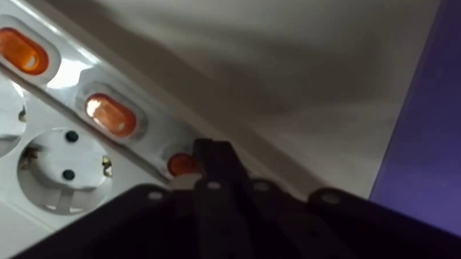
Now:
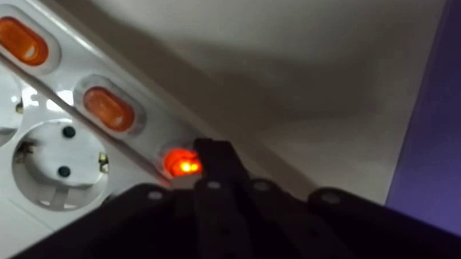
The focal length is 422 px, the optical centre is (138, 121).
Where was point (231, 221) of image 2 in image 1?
on the gripper
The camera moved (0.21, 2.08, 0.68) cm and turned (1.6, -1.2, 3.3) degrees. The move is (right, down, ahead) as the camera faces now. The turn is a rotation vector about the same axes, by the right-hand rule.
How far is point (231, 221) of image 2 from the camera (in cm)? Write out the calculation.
In image 1: it moves with the camera, so can't triangulate
Estimated depth ≈ 10.1 cm
